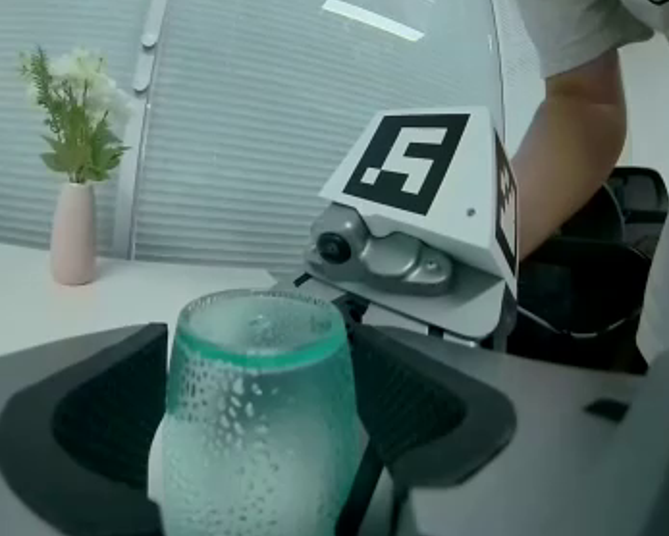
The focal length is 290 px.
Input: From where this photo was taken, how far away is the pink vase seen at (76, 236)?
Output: 25.8 cm.
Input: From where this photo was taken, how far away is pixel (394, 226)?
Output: 13.3 cm.
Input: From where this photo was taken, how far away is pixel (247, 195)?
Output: 55.6 cm.
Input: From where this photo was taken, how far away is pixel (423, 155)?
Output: 13.6 cm.
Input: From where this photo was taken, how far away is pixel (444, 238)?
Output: 11.9 cm.
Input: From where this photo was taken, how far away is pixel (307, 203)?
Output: 62.3 cm.
